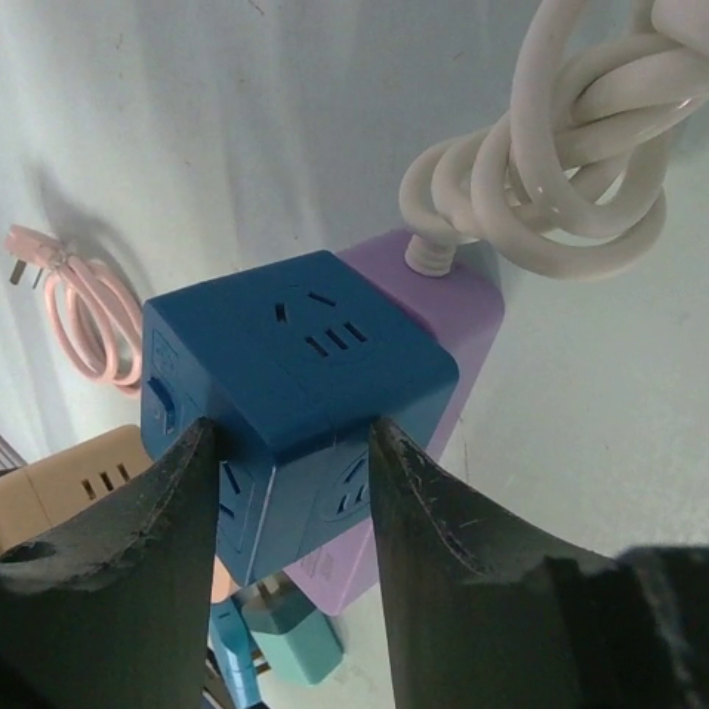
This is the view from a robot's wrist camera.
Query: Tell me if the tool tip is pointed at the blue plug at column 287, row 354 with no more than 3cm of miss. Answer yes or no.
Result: yes
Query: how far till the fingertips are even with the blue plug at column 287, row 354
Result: about 1.2cm
